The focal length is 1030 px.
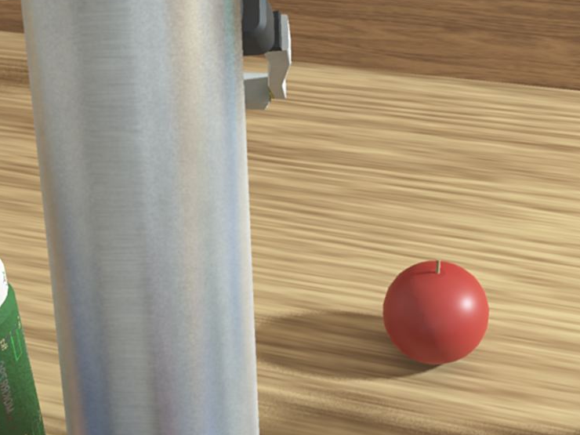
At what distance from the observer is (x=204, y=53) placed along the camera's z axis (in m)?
0.291

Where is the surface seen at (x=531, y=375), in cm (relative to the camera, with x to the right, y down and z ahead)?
(15.7, 10.2, 66.7)

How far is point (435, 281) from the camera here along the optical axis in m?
0.651

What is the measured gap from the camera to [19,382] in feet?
1.803

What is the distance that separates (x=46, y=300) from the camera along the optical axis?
2.470ft

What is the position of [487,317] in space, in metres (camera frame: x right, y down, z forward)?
(0.126, 0.064, 0.659)

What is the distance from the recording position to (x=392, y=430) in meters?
0.630

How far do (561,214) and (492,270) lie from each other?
10.0 cm

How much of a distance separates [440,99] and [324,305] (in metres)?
0.346

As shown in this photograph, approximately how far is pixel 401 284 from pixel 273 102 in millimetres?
397

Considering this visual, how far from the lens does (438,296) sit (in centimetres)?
64.4

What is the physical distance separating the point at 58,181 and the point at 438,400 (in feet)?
1.328

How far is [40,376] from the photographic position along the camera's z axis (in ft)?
2.240

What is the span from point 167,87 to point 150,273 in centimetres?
5.5

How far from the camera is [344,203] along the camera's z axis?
85.1 centimetres

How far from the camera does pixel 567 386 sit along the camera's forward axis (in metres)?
0.657

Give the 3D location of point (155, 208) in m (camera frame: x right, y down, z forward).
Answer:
(-0.039, -0.002, 0.296)

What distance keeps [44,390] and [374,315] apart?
22.9 centimetres
